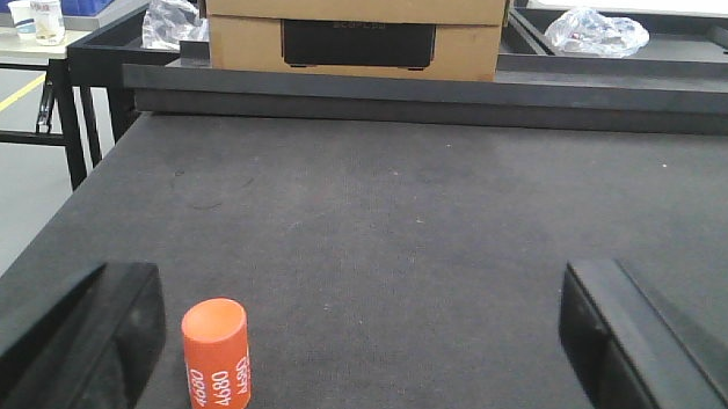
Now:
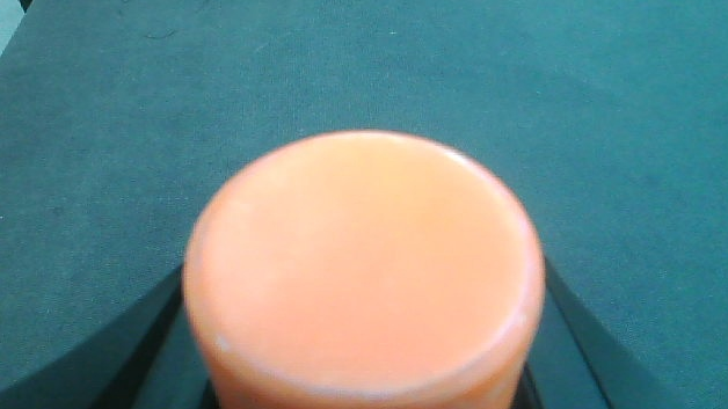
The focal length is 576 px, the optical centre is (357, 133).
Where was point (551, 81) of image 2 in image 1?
hidden
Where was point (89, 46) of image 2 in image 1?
[139, 211]
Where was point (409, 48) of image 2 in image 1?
[434, 237]
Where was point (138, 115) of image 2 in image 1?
[174, 276]
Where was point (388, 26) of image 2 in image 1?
[415, 215]
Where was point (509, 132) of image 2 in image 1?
[531, 327]
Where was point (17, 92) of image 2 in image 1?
[66, 246]
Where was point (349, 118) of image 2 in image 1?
[374, 297]
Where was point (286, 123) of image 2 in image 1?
[313, 296]
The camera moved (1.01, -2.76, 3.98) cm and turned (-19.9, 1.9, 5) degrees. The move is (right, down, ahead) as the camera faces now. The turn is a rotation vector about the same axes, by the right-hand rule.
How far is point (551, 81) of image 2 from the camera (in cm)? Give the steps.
In image 1: hidden, so can't triangulate
Depth by eye ≈ 57.3 cm
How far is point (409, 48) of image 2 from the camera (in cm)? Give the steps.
In image 1: (434, 237)
Lens distortion: small
With the camera's turn undone = (434, 237) rotated by (19.9, -1.9, -5) degrees = (414, 29)
Shift in y = 29 - 48 = -19 px
Pixels from centre = 29 - 133 = -104 px
Depth = (focal length · move down - pixels from centre · move ahead) / shift = (576 · (-2.76) - (-104) · 3.98) / (-19) = (-1589.76 - (-413.92)) / (-19) = -1175.84 / (-19) = 61.9 cm
